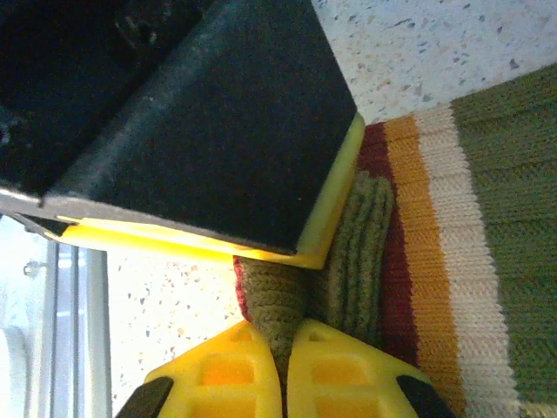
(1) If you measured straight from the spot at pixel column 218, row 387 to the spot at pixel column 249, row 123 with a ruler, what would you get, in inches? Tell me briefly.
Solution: Roughly 2 inches in a straight line.
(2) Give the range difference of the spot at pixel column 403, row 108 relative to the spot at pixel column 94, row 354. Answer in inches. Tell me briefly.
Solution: Looks like -3 inches.
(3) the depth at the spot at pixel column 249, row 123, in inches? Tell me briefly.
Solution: 2 inches or so.
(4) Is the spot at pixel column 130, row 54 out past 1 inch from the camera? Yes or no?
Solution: yes
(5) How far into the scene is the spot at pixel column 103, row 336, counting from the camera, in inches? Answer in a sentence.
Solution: I'd estimate 7 inches.
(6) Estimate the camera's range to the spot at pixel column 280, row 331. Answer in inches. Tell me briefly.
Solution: Around 3 inches.
